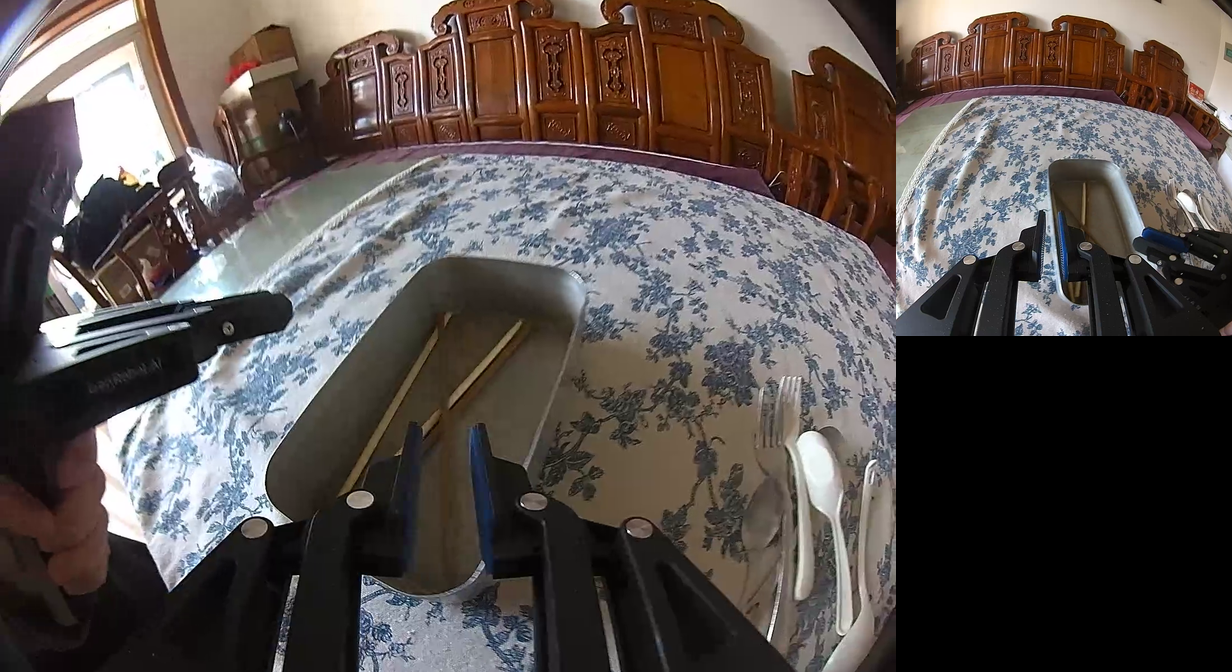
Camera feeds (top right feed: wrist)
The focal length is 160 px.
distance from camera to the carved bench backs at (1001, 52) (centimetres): 94.1
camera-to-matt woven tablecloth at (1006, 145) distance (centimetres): 34.7
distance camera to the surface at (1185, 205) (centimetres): 27.5
